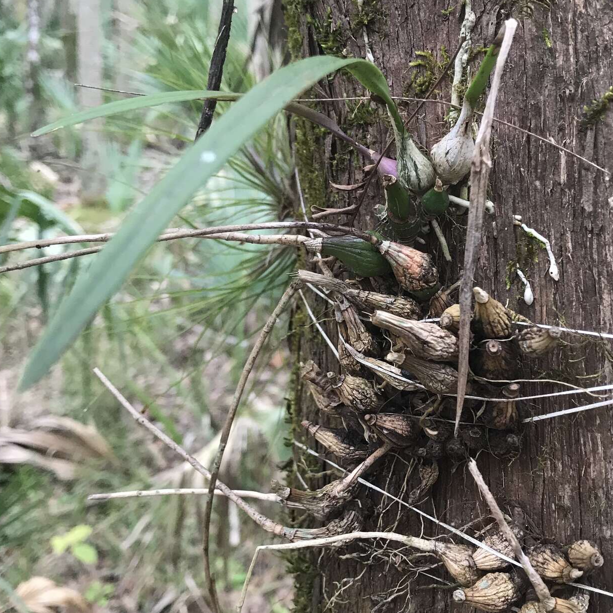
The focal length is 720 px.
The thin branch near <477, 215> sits 26.7 centimeters from the camera.
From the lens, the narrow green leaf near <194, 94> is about 26.2 centimeters away.
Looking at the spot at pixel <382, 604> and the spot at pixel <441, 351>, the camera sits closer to the spot at pixel <441, 351>.
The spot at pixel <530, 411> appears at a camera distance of 33.6 centimeters.
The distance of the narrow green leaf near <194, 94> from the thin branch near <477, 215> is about 11.3 centimeters.
